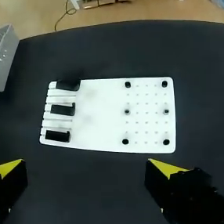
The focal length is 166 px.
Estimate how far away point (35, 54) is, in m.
0.49
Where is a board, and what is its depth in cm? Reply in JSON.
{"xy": [113, 113], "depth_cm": 34.1}
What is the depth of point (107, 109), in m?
0.35
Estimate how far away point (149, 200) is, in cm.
26.7
